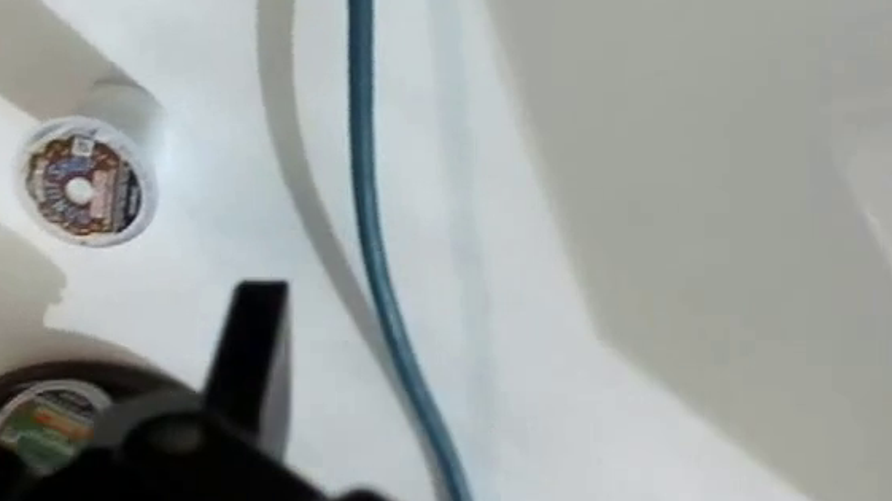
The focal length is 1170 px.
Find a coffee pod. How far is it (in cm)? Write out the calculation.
Pixel: (88, 182)
Edges: (85, 245), (89, 91)
Size in pixels = sqrt((89 - 85)^2 + (245 - 91)^2) = 154 px
Real size ≈ 5.3 cm
Distance = focal length * real size / size in pixels = 1170 * 5.3 / 154 = 40.3 cm
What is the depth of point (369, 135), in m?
0.404
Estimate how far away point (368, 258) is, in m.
0.425
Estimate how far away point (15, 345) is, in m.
0.471
